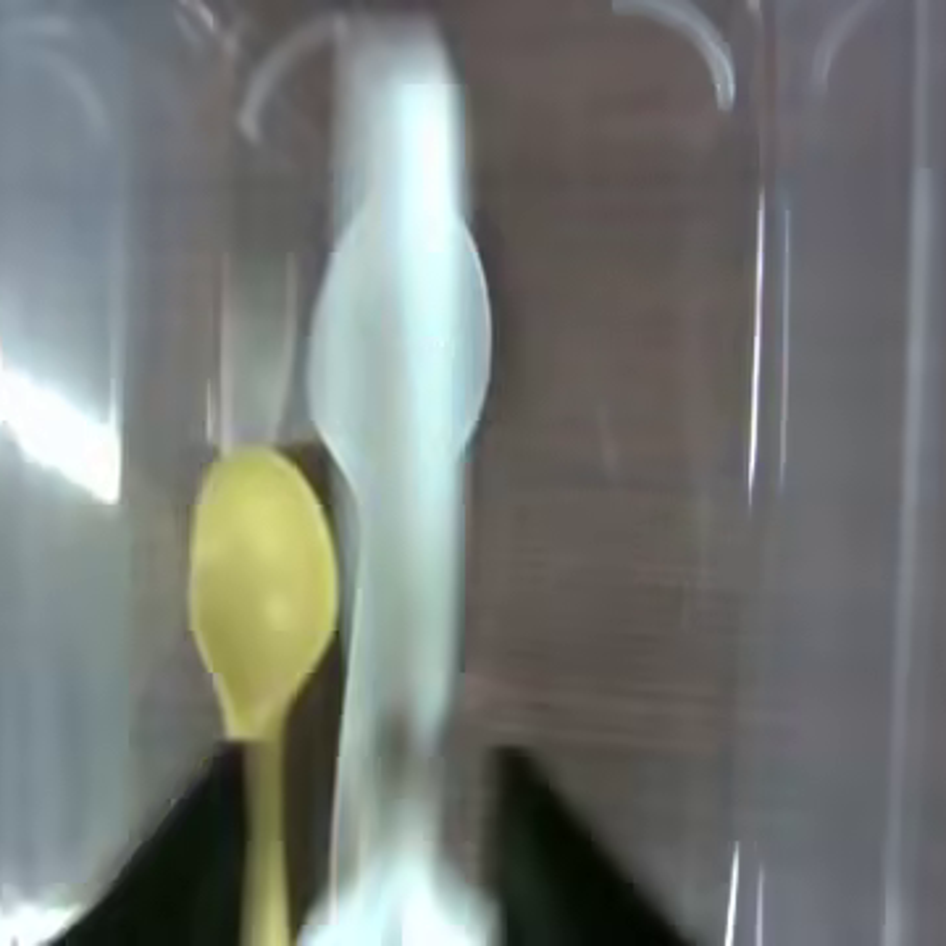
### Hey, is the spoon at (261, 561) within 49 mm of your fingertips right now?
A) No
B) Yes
A)

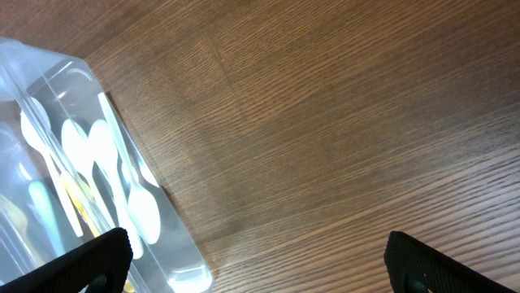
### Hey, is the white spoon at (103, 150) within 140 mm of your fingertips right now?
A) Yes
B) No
B)

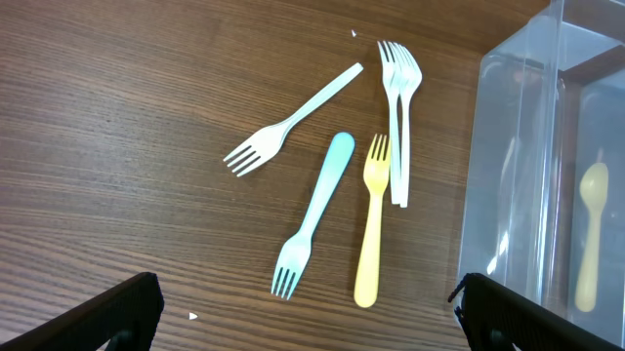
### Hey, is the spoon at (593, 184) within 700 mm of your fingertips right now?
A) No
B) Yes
B)

